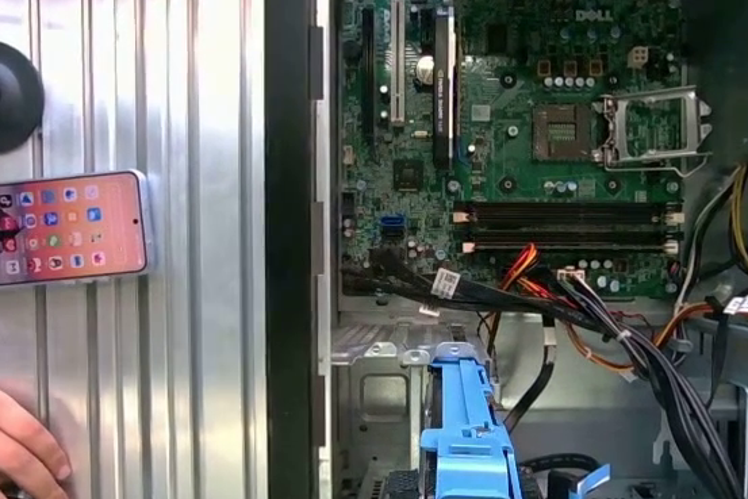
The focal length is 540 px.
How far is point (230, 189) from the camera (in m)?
0.40
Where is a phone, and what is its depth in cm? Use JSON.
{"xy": [68, 227], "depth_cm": 39.3}
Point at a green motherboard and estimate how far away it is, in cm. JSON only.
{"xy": [563, 38], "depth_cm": 37.8}
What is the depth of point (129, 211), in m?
0.39
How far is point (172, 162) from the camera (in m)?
0.40
